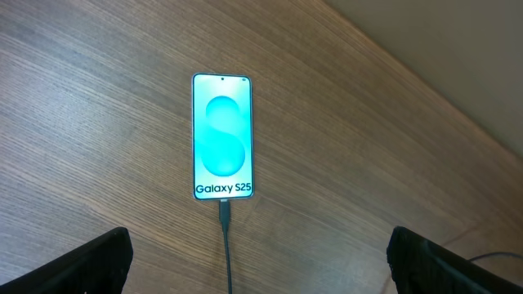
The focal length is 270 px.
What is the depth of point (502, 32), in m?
0.306
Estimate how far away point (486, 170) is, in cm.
45.7
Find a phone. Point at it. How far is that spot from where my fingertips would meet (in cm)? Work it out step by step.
Where the fingertips would meet: pixel (259, 241), depth ≈ 9.5 cm
Phone: pixel (222, 91), depth ≈ 32.1 cm
Ahead = object depth − fingertip depth = 32.1 − 9.5 = 22.6 cm
Right of the fingertips ≈ -4.7 cm
Down from the fingertips ≈ -10.2 cm
Distance = √(ahead² + right² + down²) = √(22.6² + (-4.7)² + (-10.2)²) = 25.2 cm
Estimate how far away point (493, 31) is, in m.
0.310
